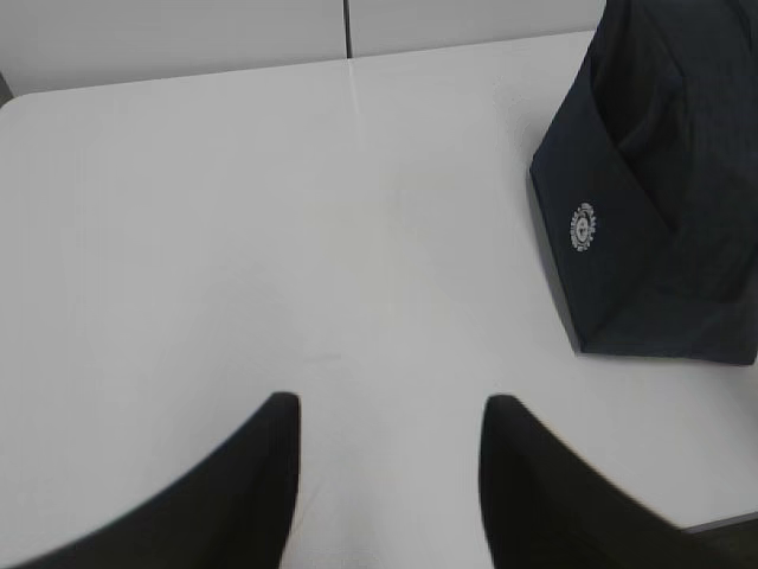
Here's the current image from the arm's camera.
In which direction and by how much should the end effector translate sideways to align with the bag fabric near [646, 162]?
15.8 centimetres right
What is the forward (approach-axis) distance from the jaw tips to the bag fabric near [646, 162]?
25.7 centimetres
Need the vertical delta between the gripper's pointing axis and the bag fabric near [646, 162] in gripper coordinates.
0.6 centimetres up
